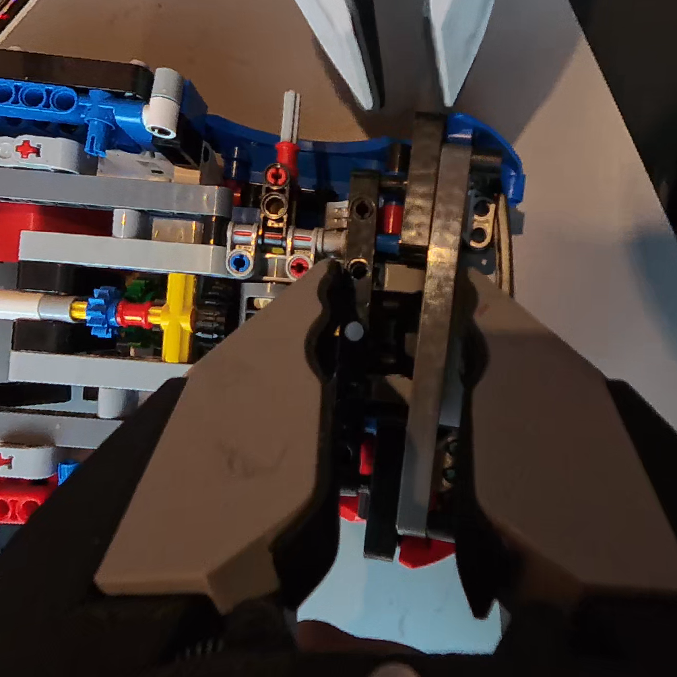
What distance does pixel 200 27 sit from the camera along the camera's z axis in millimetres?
215

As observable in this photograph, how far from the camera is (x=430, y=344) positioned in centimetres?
13.5

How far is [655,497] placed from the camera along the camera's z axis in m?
0.069

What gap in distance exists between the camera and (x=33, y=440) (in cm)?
15.2

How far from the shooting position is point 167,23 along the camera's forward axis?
0.217 m

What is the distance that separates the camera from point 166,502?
0.251ft

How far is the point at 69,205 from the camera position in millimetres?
152

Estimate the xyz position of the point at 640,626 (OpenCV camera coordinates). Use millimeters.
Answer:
(33, 31, 57)

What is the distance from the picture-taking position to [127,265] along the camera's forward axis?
0.147m

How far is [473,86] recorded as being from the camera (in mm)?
192
